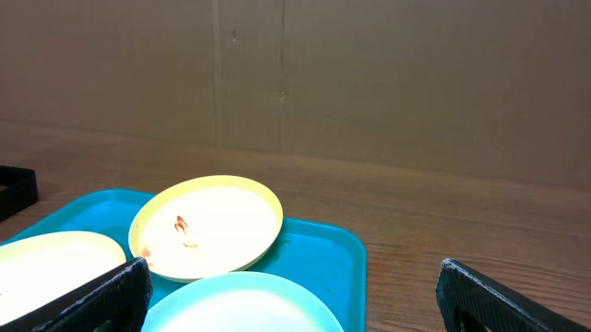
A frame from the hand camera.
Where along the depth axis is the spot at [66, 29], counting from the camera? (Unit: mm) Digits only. 660
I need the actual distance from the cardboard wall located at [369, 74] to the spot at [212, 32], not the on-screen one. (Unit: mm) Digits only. 320
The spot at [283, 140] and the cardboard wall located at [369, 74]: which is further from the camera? spot at [283, 140]
